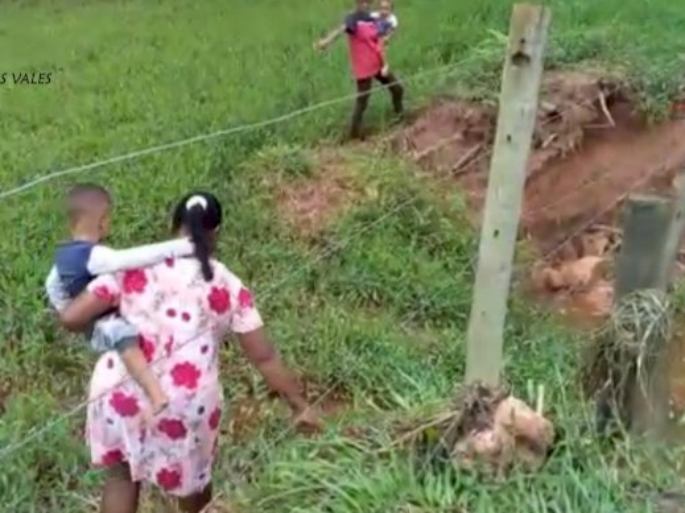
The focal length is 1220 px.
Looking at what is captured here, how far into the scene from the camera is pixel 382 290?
6.31 meters

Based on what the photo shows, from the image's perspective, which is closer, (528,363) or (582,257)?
(528,363)

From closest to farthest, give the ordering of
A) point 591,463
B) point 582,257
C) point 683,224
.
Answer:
point 591,463 → point 683,224 → point 582,257

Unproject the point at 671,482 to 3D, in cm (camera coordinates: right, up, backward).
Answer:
(93, -64, -346)

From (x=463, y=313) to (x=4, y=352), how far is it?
2329mm

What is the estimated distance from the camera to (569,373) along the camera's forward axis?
4.89m

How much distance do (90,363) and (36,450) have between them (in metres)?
0.82

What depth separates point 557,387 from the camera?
13.5 feet

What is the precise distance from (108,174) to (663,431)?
4142 mm

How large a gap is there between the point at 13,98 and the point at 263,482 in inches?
238

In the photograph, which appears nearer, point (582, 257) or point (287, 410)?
point (287, 410)

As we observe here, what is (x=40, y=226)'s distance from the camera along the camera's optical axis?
6507 millimetres

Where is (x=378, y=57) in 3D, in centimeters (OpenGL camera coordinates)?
(23, 129, -789)

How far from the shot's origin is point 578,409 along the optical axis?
372 cm

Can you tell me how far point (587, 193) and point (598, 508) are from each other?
18.6 ft

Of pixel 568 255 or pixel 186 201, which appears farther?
pixel 568 255

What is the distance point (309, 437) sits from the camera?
400 centimetres

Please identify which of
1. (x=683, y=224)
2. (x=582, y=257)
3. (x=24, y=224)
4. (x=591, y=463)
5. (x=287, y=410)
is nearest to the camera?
(x=591, y=463)

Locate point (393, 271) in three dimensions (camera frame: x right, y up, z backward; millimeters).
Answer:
(273, -77, -6459)

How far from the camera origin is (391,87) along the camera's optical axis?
8.16 metres

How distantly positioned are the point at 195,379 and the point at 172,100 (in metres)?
5.23

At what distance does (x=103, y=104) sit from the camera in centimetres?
848

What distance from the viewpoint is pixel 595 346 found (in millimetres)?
3774
